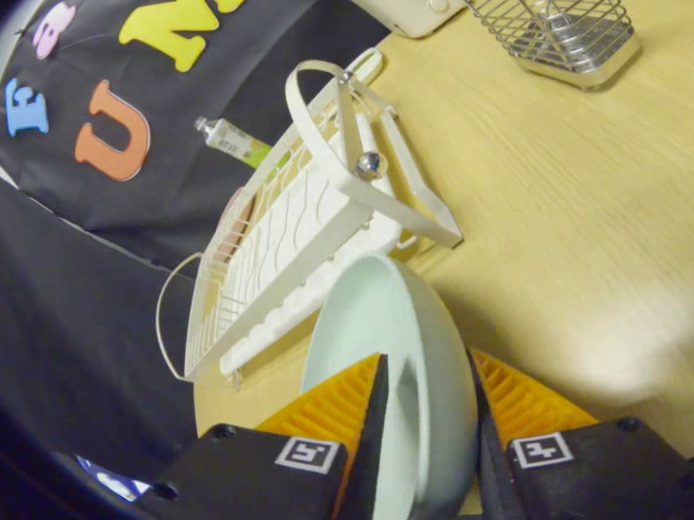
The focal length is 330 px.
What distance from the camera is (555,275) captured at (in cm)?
13.4

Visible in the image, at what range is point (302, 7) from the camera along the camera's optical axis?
47.9 centimetres

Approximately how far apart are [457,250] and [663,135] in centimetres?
15.0

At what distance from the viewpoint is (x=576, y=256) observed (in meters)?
0.127

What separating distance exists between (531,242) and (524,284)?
0.086ft

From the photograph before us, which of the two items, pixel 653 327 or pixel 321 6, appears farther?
pixel 321 6

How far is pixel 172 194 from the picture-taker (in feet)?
2.995

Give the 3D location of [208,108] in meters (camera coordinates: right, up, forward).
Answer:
(-0.380, 0.415, 0.688)

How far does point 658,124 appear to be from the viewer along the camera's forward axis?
0.098m

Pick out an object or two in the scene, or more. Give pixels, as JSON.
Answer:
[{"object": "plate", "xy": [415, 341]}]

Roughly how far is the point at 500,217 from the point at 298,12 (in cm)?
68.5

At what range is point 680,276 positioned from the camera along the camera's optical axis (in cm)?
8.0

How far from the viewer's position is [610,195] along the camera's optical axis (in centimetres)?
11.8

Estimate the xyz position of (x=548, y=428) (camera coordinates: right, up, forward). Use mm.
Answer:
(54, -60, 70)

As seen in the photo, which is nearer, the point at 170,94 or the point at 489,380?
the point at 489,380

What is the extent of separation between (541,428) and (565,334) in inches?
2.66

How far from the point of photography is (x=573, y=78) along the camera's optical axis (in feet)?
0.454

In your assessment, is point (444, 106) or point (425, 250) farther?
point (444, 106)
